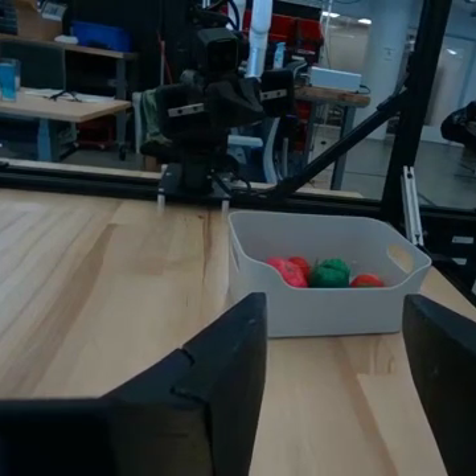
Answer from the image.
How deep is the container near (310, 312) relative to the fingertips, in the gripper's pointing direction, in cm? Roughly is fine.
26 cm.

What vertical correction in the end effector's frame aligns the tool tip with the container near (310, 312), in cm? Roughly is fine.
Down: 15 cm.

